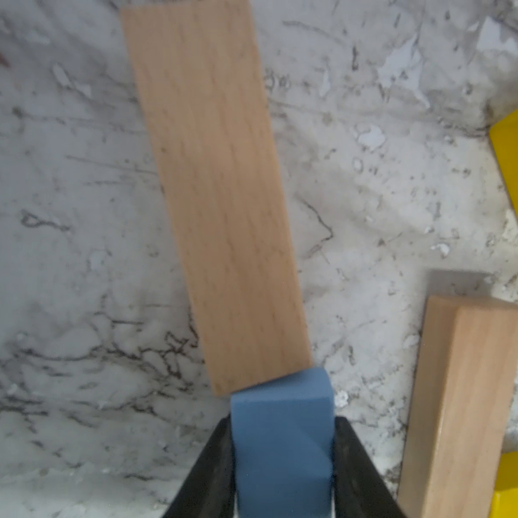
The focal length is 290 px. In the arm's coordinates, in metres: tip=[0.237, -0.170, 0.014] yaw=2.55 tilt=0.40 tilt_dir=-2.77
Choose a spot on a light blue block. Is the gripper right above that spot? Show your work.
Light blue block: at (283, 466)
Spot straight below the gripper: (277, 428)
Offset right in the picture ≈ -0.002 m
Offset up in the picture ≈ 0.000 m
Picture right, in the arm's axes = (cos(yaw), sin(yaw)) = (cos(2.55), sin(2.55)) = (-0.830, 0.558)
Picture up, in the arm's axes = (-sin(yaw), cos(yaw)) = (-0.558, -0.830)
Move = offset right × picture right + offset up × picture up = -0.002 × (-0.830, 0.558) + 0.000 × (-0.558, -0.830) = (0.002, -0.001) m
Goal = tip + move = (0.237, -0.170) + (0.002, -0.001) = (0.239, -0.171) m
Length of the move = √(0.002² + (-0.001)²) = 0.002 m
Lined up (within 0.02 m)? 0.002 < 0.02, so yes
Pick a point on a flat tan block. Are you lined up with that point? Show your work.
Flat tan block: at (219, 192)
Spot straight below the gripper: (277, 428)
Offset right in the picture ≈ -0.017 m
Offset up in the picture ≈ 0.070 m
Picture right, in the arm's axes = (cos(yaw), sin(yaw)) = (cos(2.55), sin(2.55)) = (-0.830, 0.558)
Picture up, in the arm's axes = (-sin(yaw), cos(yaw)) = (-0.558, -0.830)
Move = offset right × picture right + offset up × picture up = -0.017 × (-0.830, 0.558) + 0.070 × (-0.558, -0.830) = (-0.025, -0.068) m
Goal = tip + move = (0.237, -0.170) + (-0.025, -0.068) = (0.212, -0.238) m
Length of the move = √((-0.025)² + (-0.068)²) = 0.072 m
Lined up (within 0.02 m)? 0.072 ≥ 0.02, so no
